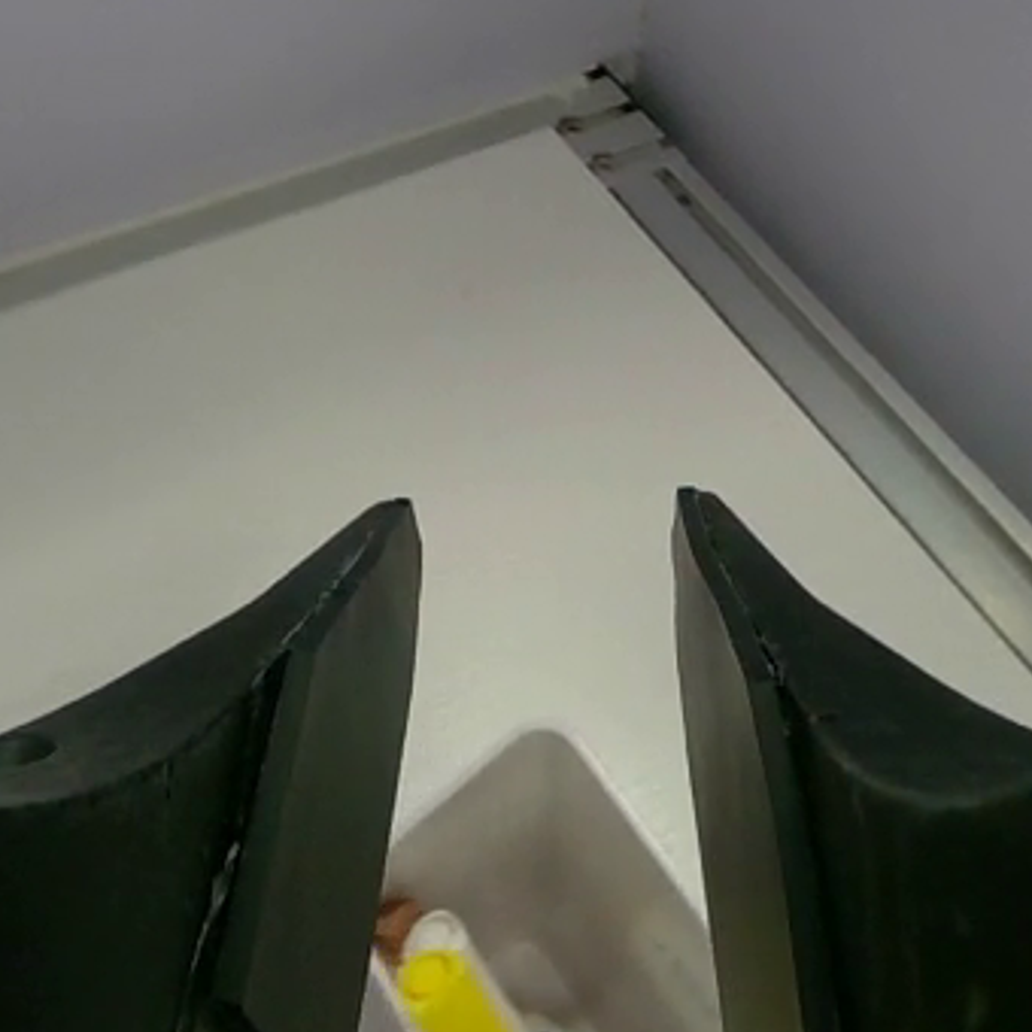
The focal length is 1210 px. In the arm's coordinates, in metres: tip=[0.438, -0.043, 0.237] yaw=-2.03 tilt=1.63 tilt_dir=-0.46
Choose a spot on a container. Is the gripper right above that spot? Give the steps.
Container: pixel (587, 799)
Where the gripper would land: (544, 920)
Gap right in the picture ≈ 0.008 m
Gap up in the picture ≈ 0.007 m
Picture right, in the arm's axes = (cos(yaw), sin(yaw)) = (cos(-2.03), sin(-2.03)) = (-0.443, -0.896)
Picture up, in the arm's axes = (-sin(yaw), cos(yaw)) = (0.896, -0.443)
Move = gap right × picture right + gap up × picture up = 0.008 × (-0.443, -0.896) + 0.007 × (0.896, -0.443) = (0.003, -0.010) m
Goal = tip + move = (0.438, -0.043) + (0.003, -0.010) = (0.441, -0.053) m
Length of the move = √(0.003² + (-0.010)²) = 0.010 m
Lined up (within 0.02 m)? 0.010 < 0.02, so yes
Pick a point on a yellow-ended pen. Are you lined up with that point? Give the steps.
Yellow-ended pen: pixel (462, 1009)
Where the gripper would land: (544, 920)
Gap right in the picture ≈ -0.014 m
Gap up in the picture ≈ -0.026 m
Picture right, in the arm's axes = (cos(yaw), sin(yaw)) = (cos(-2.03), sin(-2.03)) = (-0.443, -0.896)
Picture up, in the arm's axes = (-sin(yaw), cos(yaw)) = (0.896, -0.443)
Move = gap right × picture right + gap up × picture up = -0.014 × (-0.443, -0.896) + (-0.026) × (0.896, -0.443) = (-0.017, 0.024) m
Goal = tip + move = (0.438, -0.043) + (-0.017, 0.024) = (0.421, -0.019) m
Length of the move = √((-0.017)² + 0.024²) = 0.029 m
Lined up (within 0.02 m)? 0.029 ≥ 0.02, so no
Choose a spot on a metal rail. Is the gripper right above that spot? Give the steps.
Metal rail: pixel (884, 408)
Where the gripper would land: (544, 920)
Gap right in the picture ≈ 0.129 m
Gap up in the picture ≈ 0.223 m
Picture right, in the arm's axes = (cos(yaw), sin(yaw)) = (cos(-2.03), sin(-2.03)) = (-0.443, -0.896)
Picture up, in the arm's axes = (-sin(yaw), cos(yaw)) = (0.896, -0.443)
Move = gap right × picture right + gap up × picture up = 0.129 × (-0.443, -0.896) + 0.223 × (0.896, -0.443) = (0.143, -0.214) m
Goal = tip + move = (0.438, -0.043) + (0.143, -0.214) = (0.581, -0.257) m
Length of the move = √(0.143² + (-0.214)²) = 0.257 m
Lined up (within 0.02 m)? 0.257 ≥ 0.02, so no
